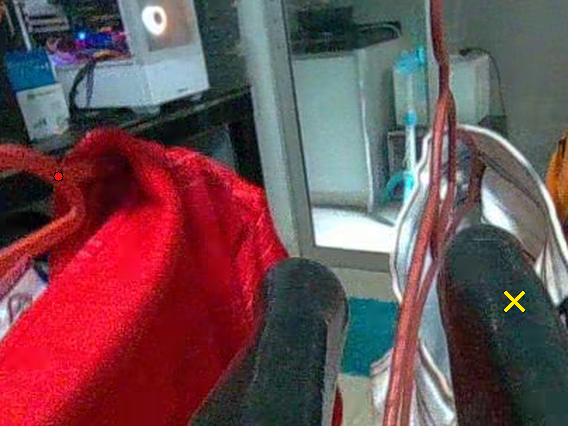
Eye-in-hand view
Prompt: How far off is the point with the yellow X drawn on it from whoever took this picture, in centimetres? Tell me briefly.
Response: Somewhere near 7.3 centimetres.

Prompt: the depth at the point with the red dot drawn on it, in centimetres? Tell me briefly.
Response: Roughly 24.1 centimetres from the viewpoint.

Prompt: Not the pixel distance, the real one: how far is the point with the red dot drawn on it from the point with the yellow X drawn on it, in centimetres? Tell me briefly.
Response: roughly 20.8 centimetres

